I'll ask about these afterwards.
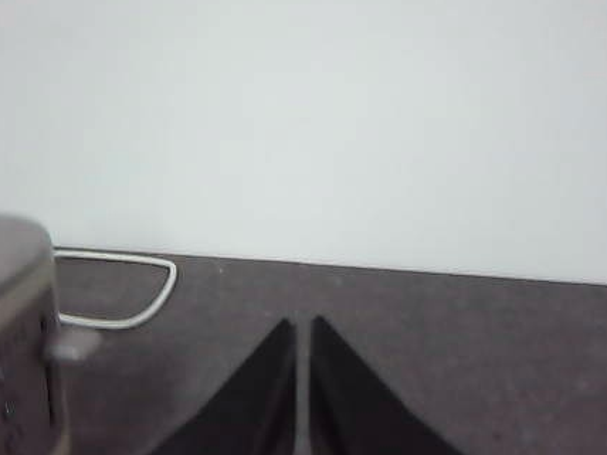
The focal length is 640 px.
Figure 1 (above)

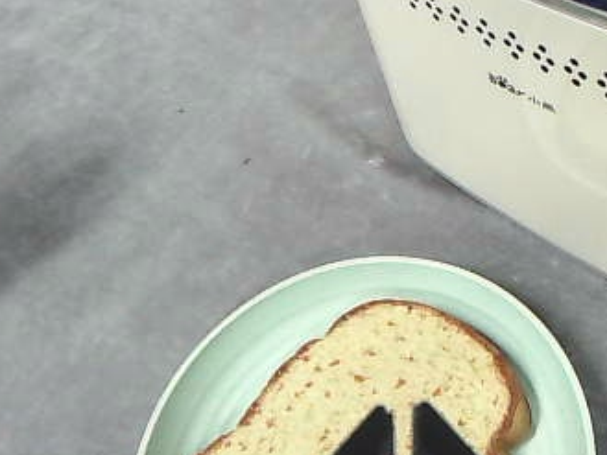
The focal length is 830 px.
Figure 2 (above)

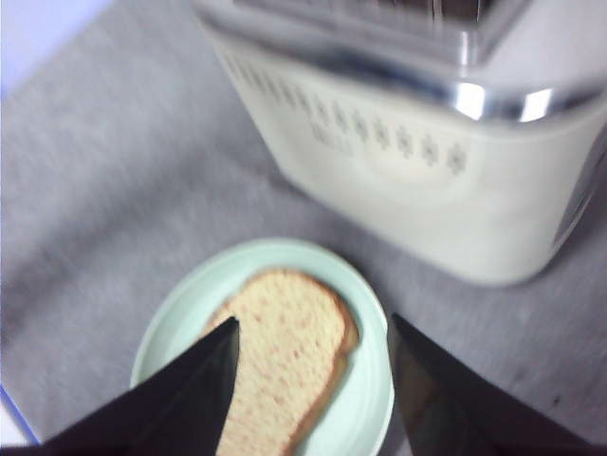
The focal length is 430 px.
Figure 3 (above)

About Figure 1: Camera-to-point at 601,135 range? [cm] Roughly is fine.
68 centimeters

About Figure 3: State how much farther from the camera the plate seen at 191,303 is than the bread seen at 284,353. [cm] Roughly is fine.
5 centimeters

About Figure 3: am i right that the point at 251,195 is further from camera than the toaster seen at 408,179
yes

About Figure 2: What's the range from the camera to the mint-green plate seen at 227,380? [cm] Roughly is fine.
41 centimeters

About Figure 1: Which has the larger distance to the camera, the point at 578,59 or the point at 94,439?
the point at 578,59

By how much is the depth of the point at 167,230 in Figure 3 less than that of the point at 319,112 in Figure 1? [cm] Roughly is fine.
28 centimeters

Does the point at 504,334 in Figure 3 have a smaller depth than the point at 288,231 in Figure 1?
yes

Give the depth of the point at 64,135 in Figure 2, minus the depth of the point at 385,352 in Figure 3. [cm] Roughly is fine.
27 centimeters

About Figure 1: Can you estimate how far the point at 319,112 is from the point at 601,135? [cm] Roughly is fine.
30 centimeters

